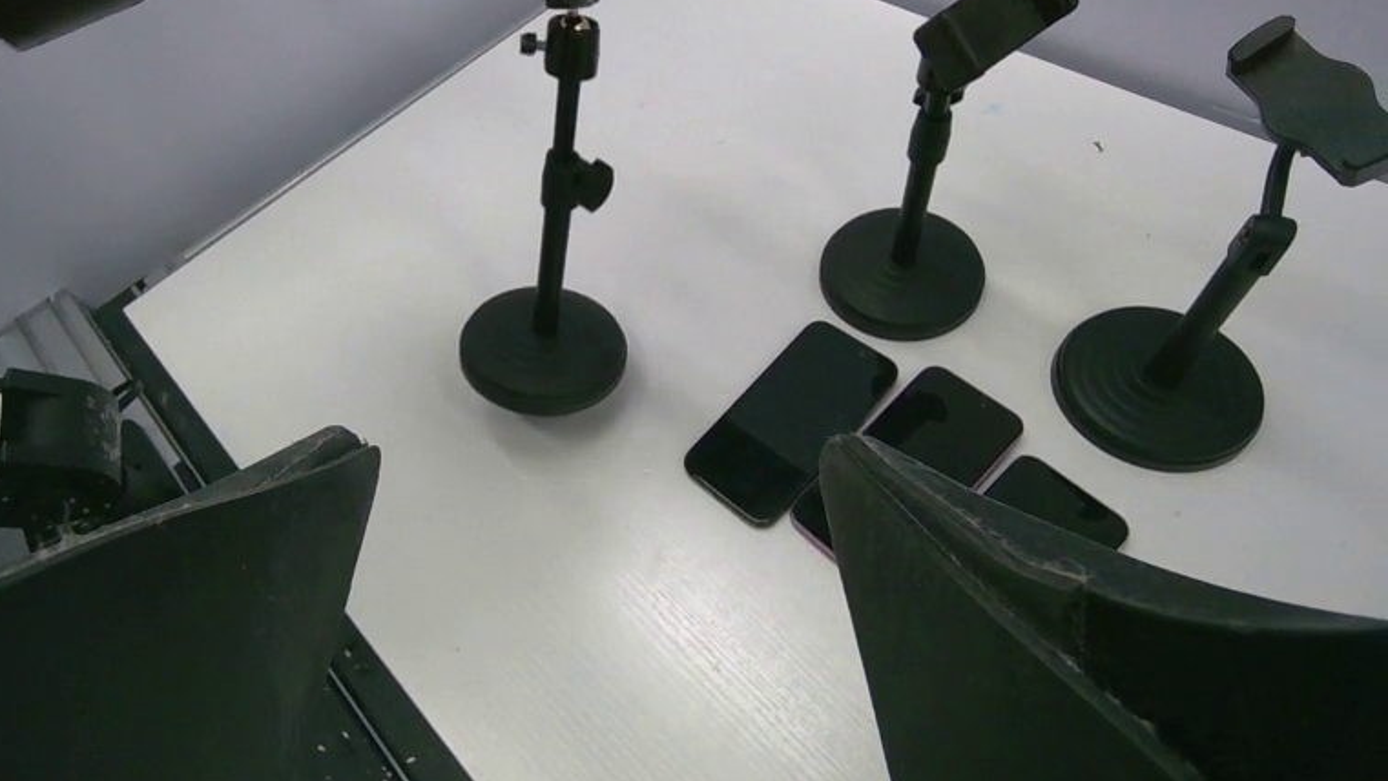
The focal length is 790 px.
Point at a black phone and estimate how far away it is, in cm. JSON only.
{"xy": [810, 400], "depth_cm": 51.6}
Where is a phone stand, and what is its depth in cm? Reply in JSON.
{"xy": [1159, 391], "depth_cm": 47.0}
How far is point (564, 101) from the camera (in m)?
0.412
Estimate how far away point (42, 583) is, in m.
0.070
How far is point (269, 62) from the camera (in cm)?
72.0
